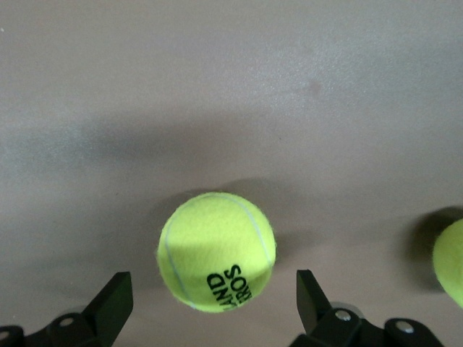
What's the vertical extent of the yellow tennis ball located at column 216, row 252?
0.062 meters.
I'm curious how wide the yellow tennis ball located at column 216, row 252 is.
0.062 meters.
